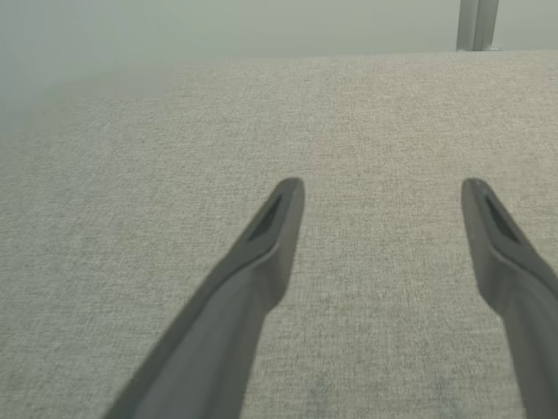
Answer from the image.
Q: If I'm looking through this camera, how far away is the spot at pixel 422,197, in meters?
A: about 0.216 meters
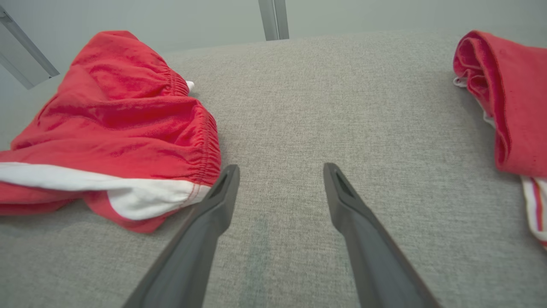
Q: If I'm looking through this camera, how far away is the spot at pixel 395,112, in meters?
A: about 0.169 meters
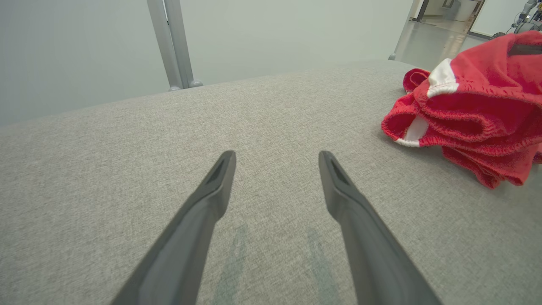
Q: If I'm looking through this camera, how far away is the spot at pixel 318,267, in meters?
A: about 0.126 meters
